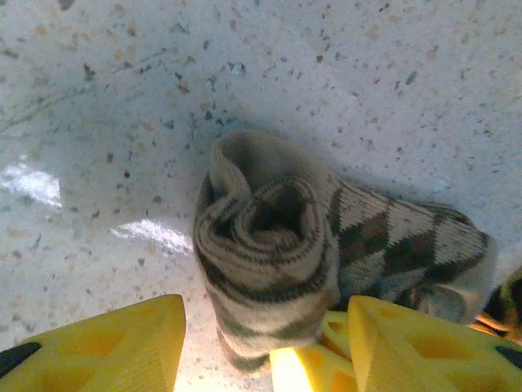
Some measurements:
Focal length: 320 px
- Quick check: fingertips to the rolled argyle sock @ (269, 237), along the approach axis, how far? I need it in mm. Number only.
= 11
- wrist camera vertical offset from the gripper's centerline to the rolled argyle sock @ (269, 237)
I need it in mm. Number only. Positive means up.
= 19
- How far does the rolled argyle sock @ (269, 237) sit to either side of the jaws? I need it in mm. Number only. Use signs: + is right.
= 1
